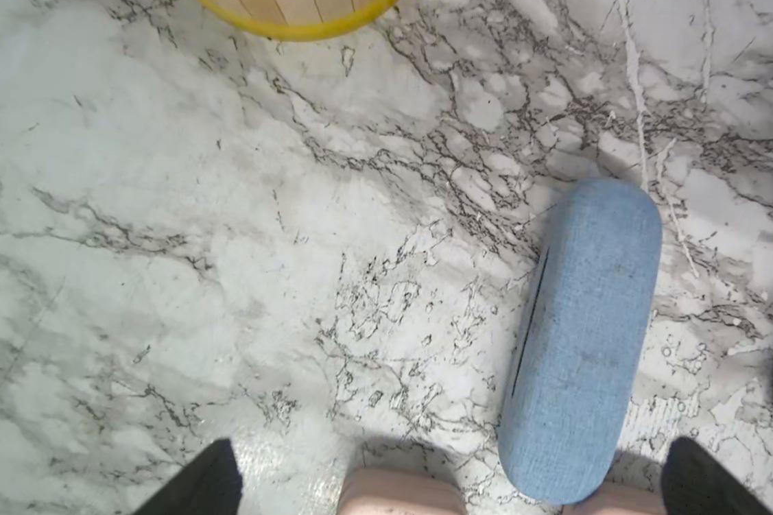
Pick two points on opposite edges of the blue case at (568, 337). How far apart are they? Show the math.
True size ≈ 5.9 cm
Edge pixels: (523, 326), (639, 355)
Size in pixels = √((639 - 523)² + (355 - 326)²) = 120 px
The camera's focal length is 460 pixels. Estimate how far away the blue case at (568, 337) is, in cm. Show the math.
Depth = focal length × true size / size in pixels = 460 × 5.9 / 120 = 22.6 cm
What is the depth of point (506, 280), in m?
0.260
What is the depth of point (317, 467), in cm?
24.3
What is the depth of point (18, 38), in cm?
24.4
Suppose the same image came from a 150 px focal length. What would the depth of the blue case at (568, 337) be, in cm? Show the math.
Depth = focal length × true size / size in pixels = 150 × 5.9 / 120 = 7.4 cm
